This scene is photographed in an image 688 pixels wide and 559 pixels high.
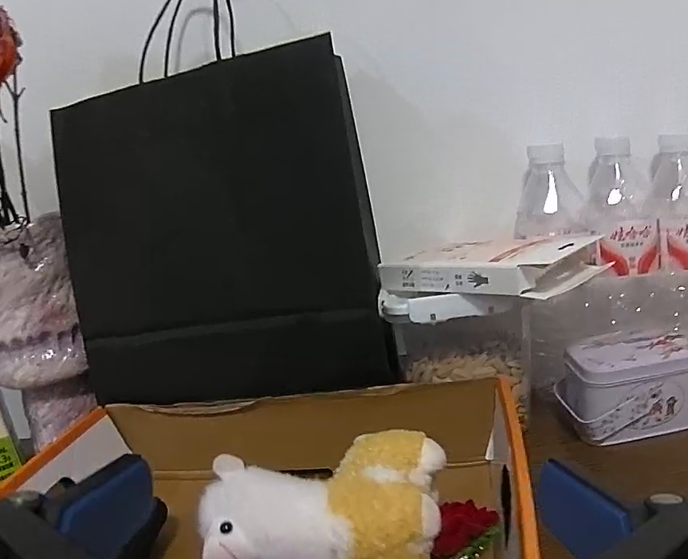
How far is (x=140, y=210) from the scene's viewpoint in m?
0.446

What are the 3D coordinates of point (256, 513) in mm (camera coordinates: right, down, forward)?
(-41, 109, 259)

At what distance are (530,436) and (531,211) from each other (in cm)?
19.0

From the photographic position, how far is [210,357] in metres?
0.456

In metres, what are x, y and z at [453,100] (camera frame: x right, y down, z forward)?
(0.097, -0.160, 0.507)

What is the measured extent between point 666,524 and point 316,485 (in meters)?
0.220

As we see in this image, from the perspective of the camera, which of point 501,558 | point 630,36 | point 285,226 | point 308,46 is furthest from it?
point 630,36

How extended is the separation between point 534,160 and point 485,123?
59 mm

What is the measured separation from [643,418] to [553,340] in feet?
0.358

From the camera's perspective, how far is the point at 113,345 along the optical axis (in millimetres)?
467

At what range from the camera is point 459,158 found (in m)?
0.516

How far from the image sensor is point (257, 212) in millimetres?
430

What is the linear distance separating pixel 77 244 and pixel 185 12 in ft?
0.805

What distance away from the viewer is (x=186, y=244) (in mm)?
445

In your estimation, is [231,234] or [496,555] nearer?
[496,555]

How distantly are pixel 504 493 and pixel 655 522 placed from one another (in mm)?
258

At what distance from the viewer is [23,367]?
46.9 centimetres

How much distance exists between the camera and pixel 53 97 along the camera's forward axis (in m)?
0.549

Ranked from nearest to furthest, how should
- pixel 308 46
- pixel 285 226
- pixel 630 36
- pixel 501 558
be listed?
pixel 501 558, pixel 308 46, pixel 285 226, pixel 630 36

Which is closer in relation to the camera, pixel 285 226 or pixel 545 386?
pixel 285 226

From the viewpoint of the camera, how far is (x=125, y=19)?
1.722ft

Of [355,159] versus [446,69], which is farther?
[446,69]

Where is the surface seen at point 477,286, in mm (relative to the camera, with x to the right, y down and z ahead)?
(92, 4, 405)
